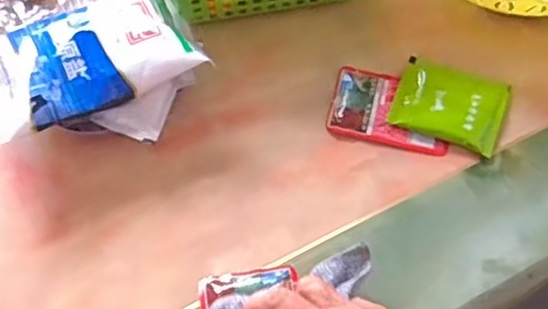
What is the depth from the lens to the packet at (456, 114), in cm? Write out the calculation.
Opposite edges: (396, 88), (503, 124)
True size across the line of sight ~ 9.3 cm
Size in the image = sqrt((503 - 396)**2 + (124 - 88)**2) = 113 px
Focal length ~ 640 px
Depth = focal length * true size / size in the image = 640 * 9.3 / 113 = 52.7 cm
